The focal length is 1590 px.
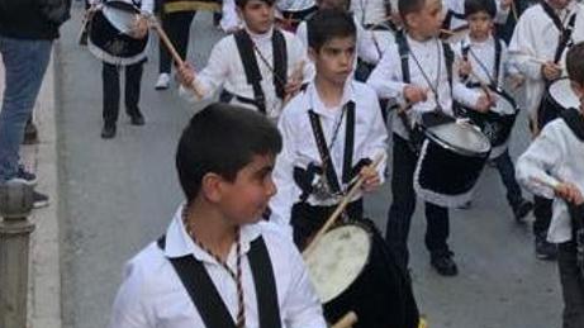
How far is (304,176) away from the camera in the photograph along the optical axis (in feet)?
21.1

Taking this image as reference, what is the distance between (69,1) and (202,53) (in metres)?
6.36

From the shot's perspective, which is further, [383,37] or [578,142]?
[383,37]

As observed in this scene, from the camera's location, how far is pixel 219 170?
3859mm

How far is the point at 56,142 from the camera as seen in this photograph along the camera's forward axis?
453 inches

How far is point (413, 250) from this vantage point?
8.79m

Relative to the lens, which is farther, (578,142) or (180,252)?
(578,142)

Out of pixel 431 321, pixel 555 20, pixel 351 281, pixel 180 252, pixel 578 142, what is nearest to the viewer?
pixel 180 252

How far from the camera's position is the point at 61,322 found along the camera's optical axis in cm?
725

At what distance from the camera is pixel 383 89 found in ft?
25.8

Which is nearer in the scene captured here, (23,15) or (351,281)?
(351,281)

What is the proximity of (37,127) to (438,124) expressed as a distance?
5.09 meters

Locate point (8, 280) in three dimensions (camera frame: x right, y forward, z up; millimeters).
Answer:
(-1052, 5974, -432)

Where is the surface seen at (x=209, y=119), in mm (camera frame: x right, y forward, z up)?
(-202, 3920, 109)

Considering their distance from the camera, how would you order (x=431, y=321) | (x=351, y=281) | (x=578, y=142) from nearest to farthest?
(x=351, y=281) < (x=578, y=142) < (x=431, y=321)

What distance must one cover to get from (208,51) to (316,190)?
31.9 feet

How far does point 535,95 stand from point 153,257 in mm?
5612

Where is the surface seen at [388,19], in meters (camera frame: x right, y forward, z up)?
(0.67, 10.98, 1.00)

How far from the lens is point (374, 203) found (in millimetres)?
9907

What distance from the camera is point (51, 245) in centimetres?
860

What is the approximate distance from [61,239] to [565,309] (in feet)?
11.9

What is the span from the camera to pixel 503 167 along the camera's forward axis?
930 cm

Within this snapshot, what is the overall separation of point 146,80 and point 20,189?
8678mm
